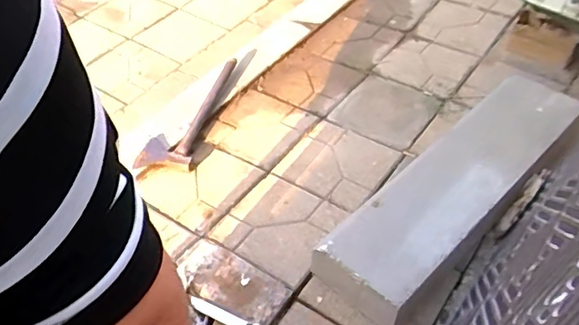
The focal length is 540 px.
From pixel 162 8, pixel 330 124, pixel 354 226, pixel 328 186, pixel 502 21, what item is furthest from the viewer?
pixel 162 8

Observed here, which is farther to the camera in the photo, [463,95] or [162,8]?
[162,8]

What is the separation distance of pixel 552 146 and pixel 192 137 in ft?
2.598

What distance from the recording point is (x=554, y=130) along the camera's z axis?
44.69 inches

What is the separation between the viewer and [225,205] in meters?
1.136

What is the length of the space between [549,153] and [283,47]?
2.455 ft

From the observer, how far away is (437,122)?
130.6cm

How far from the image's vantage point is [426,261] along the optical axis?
2.988ft

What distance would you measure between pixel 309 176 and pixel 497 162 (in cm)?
39.0

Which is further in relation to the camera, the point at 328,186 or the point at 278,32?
the point at 278,32

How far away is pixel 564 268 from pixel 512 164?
0.486 m

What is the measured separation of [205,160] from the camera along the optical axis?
1.230 meters

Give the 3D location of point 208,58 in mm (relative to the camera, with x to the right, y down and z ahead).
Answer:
(-238, -305, 1568)

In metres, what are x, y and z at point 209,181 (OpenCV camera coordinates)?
(-0.178, 0.042, 1.187)

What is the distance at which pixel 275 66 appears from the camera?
56.80 inches

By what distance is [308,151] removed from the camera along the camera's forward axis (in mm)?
1244

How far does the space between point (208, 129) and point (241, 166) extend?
0.143 metres

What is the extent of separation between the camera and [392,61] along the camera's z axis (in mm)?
1452

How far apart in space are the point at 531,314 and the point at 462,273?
417 millimetres

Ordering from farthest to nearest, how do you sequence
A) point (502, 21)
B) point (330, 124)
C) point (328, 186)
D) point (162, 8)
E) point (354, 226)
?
point (162, 8) > point (502, 21) > point (330, 124) > point (328, 186) > point (354, 226)

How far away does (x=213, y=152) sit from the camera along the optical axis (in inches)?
48.88

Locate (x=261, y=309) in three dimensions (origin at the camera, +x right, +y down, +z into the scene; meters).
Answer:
(-0.050, 0.264, 0.956)

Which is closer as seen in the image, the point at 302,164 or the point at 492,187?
the point at 492,187
